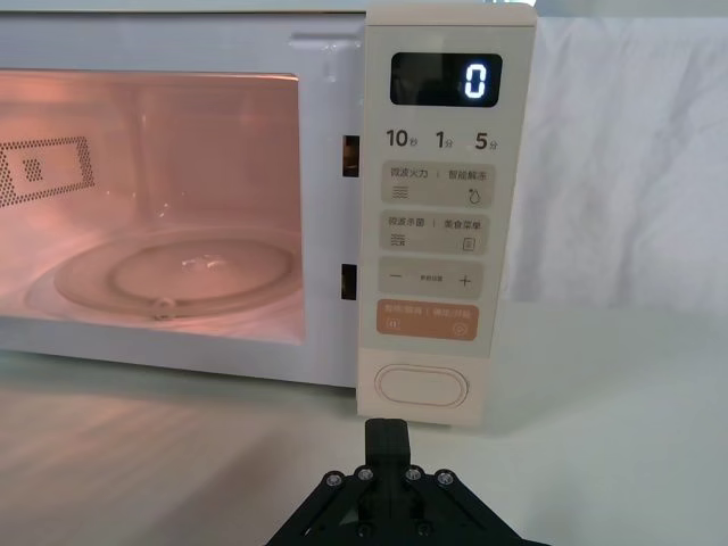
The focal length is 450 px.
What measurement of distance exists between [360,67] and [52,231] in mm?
383

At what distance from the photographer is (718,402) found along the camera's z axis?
348mm

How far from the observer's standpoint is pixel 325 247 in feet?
0.85

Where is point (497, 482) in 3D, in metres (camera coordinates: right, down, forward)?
(0.081, 0.124, 0.266)

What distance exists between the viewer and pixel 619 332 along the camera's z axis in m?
0.45

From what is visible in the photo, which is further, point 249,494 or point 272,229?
point 272,229

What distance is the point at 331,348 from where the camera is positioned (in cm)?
29.6

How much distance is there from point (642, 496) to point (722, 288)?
1.358 feet

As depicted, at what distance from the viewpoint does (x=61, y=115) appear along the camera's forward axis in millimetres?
451

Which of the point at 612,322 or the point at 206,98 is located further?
the point at 206,98

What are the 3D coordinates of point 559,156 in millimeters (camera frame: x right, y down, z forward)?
(235, -143, 533)

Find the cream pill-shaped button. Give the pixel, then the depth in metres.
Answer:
(423,383), 0.281 metres

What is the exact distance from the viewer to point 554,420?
0.32 m

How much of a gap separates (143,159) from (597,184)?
55.6 centimetres

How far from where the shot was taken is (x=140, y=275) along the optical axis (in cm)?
41.7

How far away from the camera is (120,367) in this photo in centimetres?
36.0

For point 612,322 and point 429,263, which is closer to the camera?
point 429,263

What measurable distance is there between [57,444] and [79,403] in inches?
1.65
